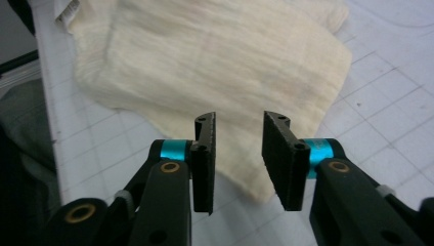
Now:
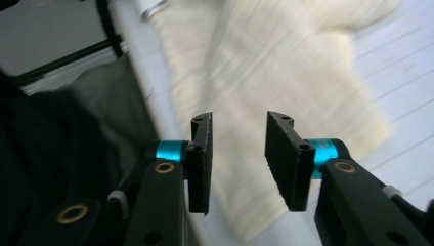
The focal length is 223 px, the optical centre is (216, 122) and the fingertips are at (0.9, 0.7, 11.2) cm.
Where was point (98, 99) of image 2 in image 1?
[23, 125]
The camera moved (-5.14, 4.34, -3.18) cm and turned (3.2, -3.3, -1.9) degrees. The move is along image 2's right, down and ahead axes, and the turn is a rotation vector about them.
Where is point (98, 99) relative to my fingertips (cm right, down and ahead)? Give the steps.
Match in image 1: (23, 125)
Lens distortion: small
Without the rotation = (23, 125) rotated by (-3.2, 3.3, 1.9) degrees = (44, 131)
Shift in x = 44 - 98 = -54 px
Pixels from centre = 44 - 216 = -172 px
Depth = (focal length · move right - pixels from centre · move ahead) / shift = (223 · (-5.14) - (-172) · (-3.18)) / (-54) = (-1146.22 - 546.96) / (-54) = -1693.18 / (-54) = 31.4 cm
Right of the camera = (x - centre x) · depth / focal length = (98 - 216) · 31.4 / 223 = -16.6 cm
Down from the camera = (y - centre y) · depth / focal length = (99 - 122) · 31.4 / 223 = -3.2 cm
Offset = (right, down, depth) - fingertips = (-16.6, -3.2, 31.4) - (0.9, 0.7, 11.2) = (-17.5, -3.9, 20.2) cm
Between the fingers? no
